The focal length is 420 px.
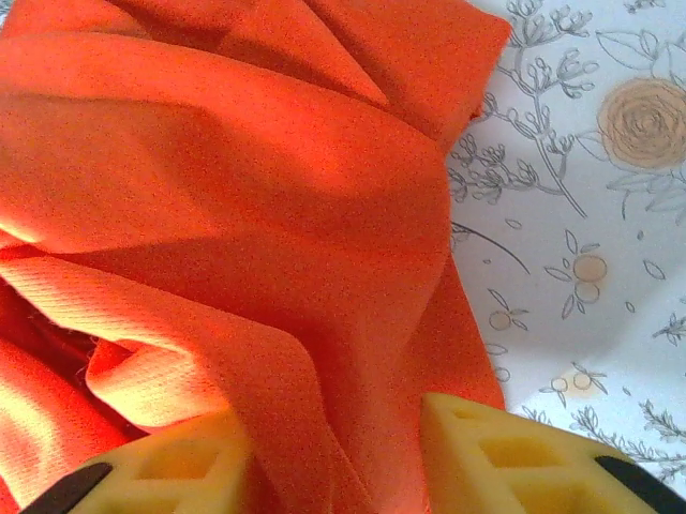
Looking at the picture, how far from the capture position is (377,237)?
0.432ft

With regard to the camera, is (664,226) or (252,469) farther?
(664,226)

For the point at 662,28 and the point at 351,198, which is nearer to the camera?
the point at 351,198

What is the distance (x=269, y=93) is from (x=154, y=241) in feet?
0.204

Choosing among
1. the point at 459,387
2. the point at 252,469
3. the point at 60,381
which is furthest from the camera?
the point at 459,387

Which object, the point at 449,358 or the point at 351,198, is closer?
the point at 351,198

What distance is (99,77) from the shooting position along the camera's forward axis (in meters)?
0.126

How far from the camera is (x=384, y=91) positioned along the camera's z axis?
15.1 cm

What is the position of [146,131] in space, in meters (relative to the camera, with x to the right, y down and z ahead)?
(-0.054, -0.034, 0.112)

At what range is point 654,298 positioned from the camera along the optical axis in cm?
16.7

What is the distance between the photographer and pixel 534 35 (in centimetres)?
18.2

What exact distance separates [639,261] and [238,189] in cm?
16.0

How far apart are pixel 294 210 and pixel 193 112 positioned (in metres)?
0.042

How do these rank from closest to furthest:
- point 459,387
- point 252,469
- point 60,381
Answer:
point 252,469, point 60,381, point 459,387

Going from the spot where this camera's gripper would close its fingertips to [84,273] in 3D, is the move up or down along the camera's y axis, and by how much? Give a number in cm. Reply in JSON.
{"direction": "up", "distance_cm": 3.2}

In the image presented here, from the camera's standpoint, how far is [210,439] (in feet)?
0.234

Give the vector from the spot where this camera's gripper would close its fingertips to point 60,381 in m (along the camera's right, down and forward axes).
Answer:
(-0.076, -0.003, 0.015)

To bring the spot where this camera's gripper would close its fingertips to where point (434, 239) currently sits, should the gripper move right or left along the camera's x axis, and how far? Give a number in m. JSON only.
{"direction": "right", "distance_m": 0.029}

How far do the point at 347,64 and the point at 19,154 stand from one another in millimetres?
103

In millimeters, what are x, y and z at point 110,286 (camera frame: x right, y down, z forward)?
(-45, 6, 80)

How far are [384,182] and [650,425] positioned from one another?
145 millimetres

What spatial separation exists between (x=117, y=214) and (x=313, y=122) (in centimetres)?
6.4

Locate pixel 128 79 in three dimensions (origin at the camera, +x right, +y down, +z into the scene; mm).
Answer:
(-66, -54, 125)

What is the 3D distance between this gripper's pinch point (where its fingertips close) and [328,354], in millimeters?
19

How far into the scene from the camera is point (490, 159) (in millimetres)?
182

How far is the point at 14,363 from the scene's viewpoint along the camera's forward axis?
10.8 cm

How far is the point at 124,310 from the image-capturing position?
0.077 meters
